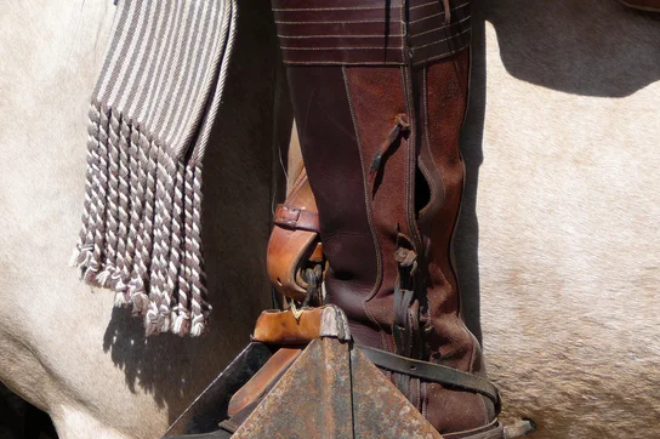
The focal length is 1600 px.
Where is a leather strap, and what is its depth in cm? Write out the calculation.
Location: (432, 372)
Edge pixels: (359, 347), (498, 392)
Size in the image = sqrt((498 - 359)^2 + (392 - 347)^2) = 146 px
Real size ≈ 11.6 cm
Depth = focal length * real size / size in the image = 1600 * 11.6 / 146 = 127.1 cm
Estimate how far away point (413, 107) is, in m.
1.23
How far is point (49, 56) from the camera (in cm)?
139.0
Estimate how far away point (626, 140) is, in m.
1.24
